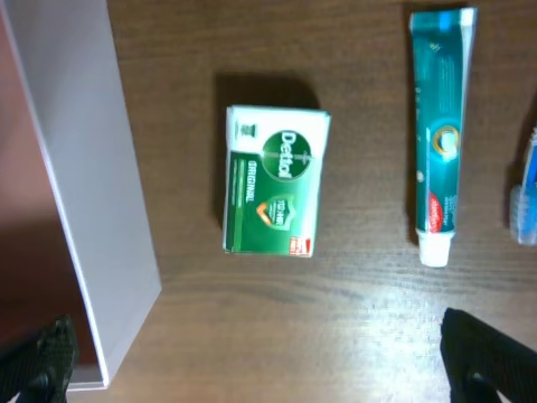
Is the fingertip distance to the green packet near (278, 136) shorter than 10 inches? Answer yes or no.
Yes
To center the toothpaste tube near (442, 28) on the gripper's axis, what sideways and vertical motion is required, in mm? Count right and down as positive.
(104, -75)
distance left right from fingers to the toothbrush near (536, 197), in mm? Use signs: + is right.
170
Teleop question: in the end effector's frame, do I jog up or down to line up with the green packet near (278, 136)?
up
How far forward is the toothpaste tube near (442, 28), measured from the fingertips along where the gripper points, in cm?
14.5
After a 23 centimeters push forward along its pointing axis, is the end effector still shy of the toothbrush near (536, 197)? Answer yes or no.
No
